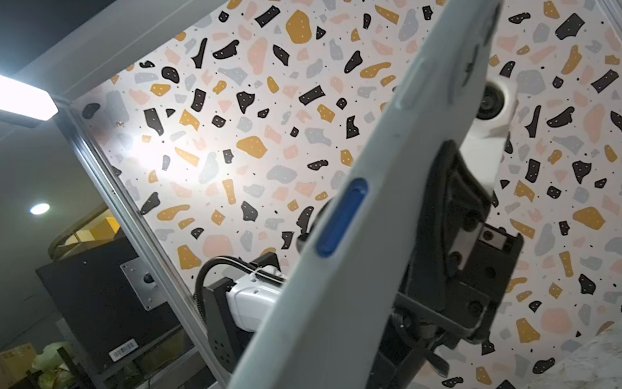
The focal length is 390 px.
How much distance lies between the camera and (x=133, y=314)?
934 millimetres

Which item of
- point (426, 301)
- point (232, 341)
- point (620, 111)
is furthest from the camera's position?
point (620, 111)

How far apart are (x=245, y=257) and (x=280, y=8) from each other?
1.630 ft

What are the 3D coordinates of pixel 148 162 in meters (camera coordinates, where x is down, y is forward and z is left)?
(-0.059, 0.895, 0.319)

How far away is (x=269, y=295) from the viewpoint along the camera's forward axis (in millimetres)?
430

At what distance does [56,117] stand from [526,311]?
1.007 m

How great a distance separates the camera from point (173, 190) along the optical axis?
879mm

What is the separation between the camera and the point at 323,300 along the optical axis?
9.1cm

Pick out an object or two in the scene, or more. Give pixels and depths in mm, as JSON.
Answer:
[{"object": "pale grey-blue phone case", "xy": [368, 207], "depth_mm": 96}]

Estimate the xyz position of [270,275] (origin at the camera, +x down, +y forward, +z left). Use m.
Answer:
(0.088, 0.460, 0.041)

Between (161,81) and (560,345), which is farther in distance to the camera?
(161,81)

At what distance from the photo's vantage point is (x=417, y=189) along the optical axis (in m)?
0.123

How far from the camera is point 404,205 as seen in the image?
117 mm

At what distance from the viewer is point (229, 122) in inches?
34.33

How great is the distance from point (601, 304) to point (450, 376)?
1.099 feet

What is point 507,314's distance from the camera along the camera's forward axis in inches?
28.02

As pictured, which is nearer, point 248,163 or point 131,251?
point 248,163

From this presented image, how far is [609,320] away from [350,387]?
2.672ft
